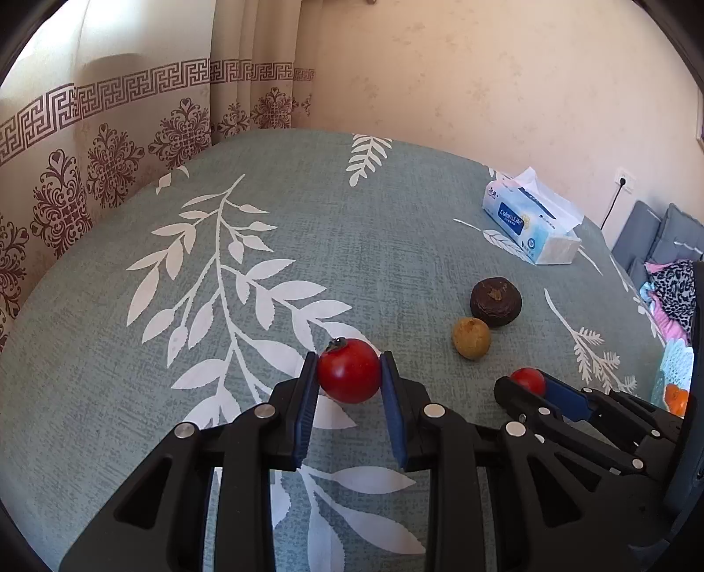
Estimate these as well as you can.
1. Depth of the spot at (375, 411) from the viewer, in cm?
The spot at (375, 411) sits about 13.7 centimeters away.
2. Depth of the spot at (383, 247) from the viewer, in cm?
The spot at (383, 247) sits about 23.3 centimeters away.
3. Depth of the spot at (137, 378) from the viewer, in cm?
The spot at (137, 378) sits about 12.0 centimeters away.
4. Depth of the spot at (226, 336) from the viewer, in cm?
The spot at (226, 336) sits about 15.6 centimeters away.
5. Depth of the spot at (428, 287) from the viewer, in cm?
The spot at (428, 287) sits about 20.9 centimeters away.
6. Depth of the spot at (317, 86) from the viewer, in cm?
The spot at (317, 86) sits about 80.4 centimeters away.
